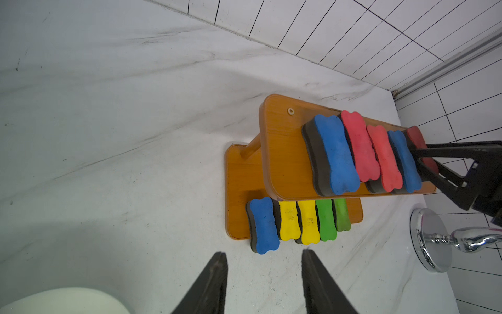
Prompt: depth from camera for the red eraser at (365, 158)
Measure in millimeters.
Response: 175 mm.

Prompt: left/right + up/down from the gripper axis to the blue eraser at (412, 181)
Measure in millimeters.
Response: 176 mm right, 27 mm down.

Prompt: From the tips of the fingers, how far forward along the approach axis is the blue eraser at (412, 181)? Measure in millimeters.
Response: 108 mm.

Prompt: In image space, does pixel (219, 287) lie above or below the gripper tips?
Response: Below.

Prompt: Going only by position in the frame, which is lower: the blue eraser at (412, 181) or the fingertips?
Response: The fingertips.

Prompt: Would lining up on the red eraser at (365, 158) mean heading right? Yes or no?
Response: Yes.

